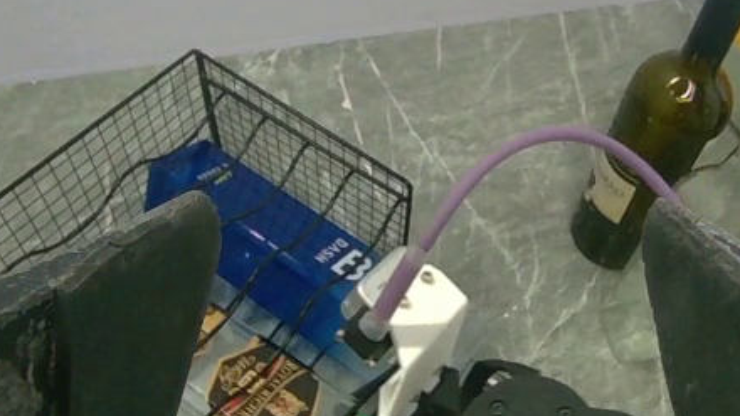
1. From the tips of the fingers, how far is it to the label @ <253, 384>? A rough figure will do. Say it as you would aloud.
thirty-four centimetres
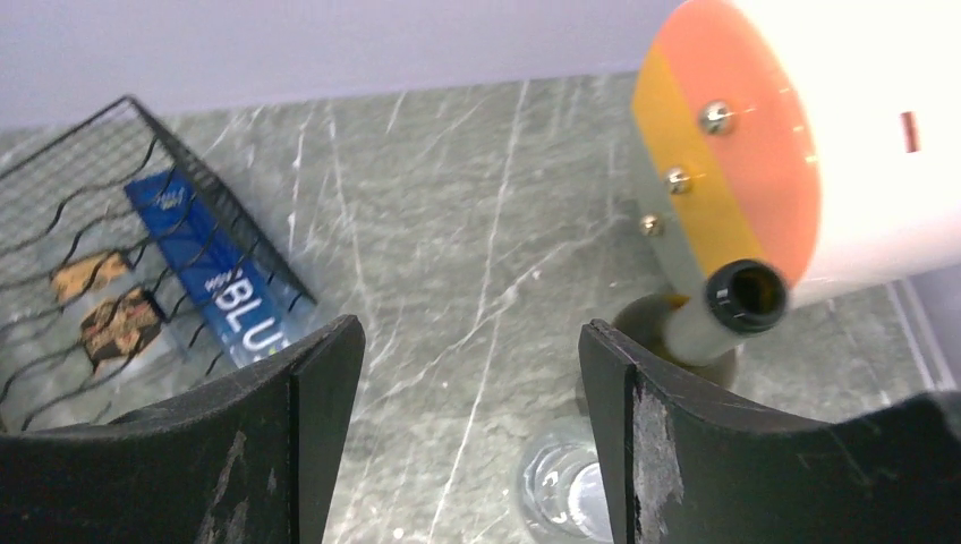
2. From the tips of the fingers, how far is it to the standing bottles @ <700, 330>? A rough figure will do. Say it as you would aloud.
eleven centimetres
